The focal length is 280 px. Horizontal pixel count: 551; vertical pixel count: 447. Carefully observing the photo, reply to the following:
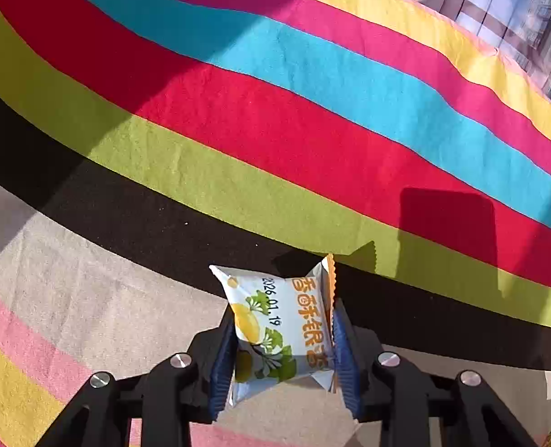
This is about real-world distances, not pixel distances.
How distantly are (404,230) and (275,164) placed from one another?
10.4 centimetres

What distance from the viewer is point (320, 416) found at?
104mm

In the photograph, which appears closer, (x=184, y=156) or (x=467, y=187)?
(x=184, y=156)

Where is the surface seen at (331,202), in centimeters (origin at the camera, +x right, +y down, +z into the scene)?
(3.7, -1.4, 18.4)

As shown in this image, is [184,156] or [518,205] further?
[518,205]

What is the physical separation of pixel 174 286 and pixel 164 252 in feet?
0.069

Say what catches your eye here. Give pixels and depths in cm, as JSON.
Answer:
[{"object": "striped cloth", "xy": [287, 91], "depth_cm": 19.3}]

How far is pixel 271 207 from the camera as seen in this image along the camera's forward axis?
171mm

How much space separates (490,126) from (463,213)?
3.78 inches

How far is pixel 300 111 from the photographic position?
0.633ft

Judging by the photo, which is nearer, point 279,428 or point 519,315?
point 279,428

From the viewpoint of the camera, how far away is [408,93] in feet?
0.640

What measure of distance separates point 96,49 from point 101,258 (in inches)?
6.16

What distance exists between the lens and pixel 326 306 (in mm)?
109

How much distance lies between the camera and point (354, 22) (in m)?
0.192

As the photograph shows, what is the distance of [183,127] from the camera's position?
176mm

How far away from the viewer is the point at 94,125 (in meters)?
0.150

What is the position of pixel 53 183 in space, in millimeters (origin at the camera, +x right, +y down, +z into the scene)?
(-141, -27, 135)
